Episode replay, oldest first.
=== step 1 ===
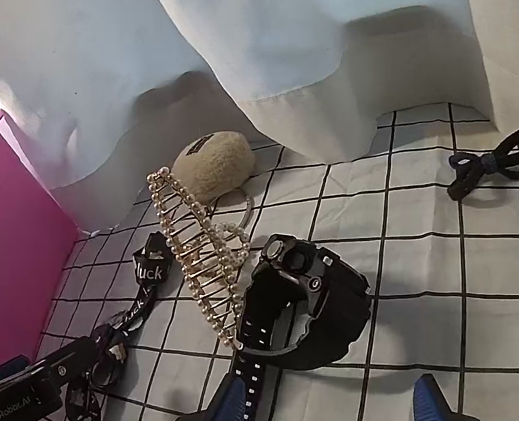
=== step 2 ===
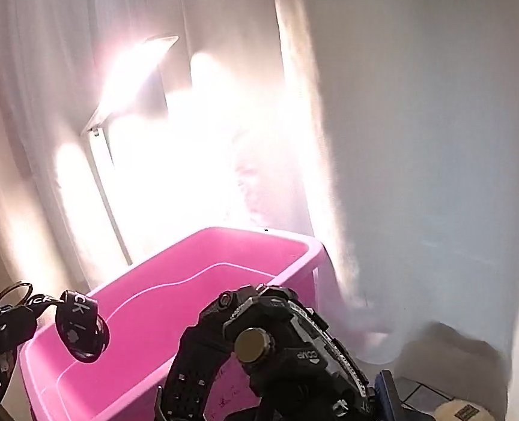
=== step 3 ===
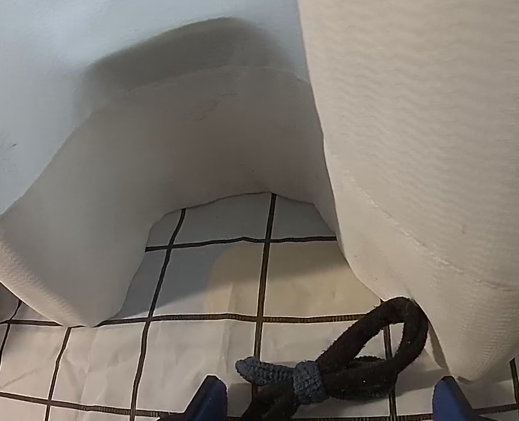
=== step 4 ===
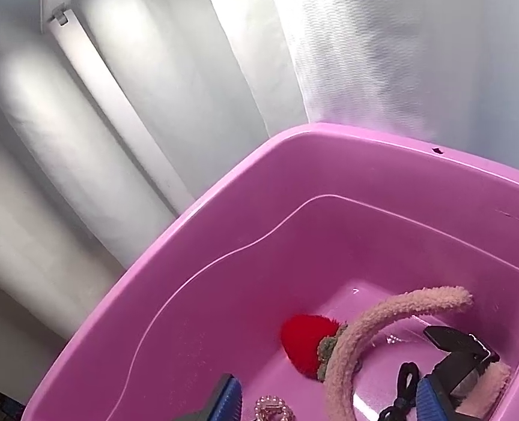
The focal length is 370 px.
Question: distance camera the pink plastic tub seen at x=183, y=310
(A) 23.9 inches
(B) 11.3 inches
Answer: (B) 11.3 inches

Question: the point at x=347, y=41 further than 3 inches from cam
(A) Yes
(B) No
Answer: (A) Yes

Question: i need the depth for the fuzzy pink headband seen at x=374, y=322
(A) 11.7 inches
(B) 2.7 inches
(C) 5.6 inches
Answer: (A) 11.7 inches

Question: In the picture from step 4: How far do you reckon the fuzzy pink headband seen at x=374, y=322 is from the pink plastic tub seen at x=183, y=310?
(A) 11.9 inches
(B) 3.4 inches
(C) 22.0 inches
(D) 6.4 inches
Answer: (D) 6.4 inches

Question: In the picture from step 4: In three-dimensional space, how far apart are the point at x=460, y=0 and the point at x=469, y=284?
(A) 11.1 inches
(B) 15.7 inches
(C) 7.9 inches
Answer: (C) 7.9 inches

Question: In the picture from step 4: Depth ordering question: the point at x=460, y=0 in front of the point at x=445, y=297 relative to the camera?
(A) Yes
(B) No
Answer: (A) Yes

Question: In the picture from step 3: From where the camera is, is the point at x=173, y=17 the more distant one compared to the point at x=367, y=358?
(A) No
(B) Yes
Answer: (A) No

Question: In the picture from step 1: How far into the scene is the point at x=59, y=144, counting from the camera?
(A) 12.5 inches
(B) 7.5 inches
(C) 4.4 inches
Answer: (A) 12.5 inches

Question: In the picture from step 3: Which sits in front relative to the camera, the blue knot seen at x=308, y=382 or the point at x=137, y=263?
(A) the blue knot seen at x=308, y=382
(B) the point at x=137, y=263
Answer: (A) the blue knot seen at x=308, y=382

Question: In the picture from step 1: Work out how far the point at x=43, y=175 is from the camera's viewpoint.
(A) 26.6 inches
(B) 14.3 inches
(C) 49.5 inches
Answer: (B) 14.3 inches

